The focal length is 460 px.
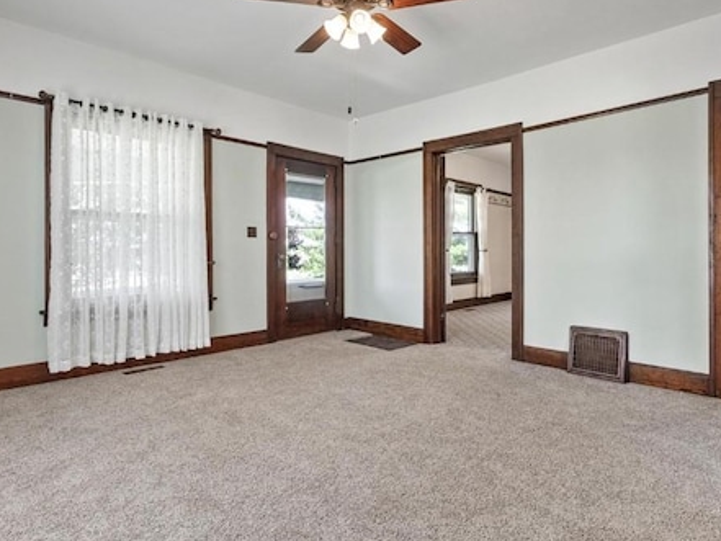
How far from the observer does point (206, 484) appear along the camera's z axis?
2033mm

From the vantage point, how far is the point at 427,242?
15.9 ft

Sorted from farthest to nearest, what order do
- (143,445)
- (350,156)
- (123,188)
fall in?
(350,156) → (123,188) → (143,445)

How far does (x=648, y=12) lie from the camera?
2969mm

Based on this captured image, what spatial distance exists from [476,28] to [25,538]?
373 cm

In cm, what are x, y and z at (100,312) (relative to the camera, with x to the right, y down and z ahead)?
(-205, 33, 369)

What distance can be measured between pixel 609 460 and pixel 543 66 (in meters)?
3.23

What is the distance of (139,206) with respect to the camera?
153 inches

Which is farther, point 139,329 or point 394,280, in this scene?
point 394,280

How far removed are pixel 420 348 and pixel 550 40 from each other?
2.98 meters

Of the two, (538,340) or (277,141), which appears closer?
(538,340)

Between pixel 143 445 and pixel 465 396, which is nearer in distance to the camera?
pixel 143 445

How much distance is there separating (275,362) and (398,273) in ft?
5.77

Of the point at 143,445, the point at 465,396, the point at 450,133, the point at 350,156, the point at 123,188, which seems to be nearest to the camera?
the point at 143,445

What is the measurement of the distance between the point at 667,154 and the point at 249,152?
3.72 meters

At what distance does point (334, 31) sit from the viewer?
8.44 feet

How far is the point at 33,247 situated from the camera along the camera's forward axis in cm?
349

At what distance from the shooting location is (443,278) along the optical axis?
4.87 meters

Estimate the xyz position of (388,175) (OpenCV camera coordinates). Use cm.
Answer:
(33, -111, 525)

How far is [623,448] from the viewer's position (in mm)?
2309

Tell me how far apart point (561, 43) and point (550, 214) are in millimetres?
1378

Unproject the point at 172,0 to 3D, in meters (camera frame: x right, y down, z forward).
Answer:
(-1.23, -1.77, 2.96)

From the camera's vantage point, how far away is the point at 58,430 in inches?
104
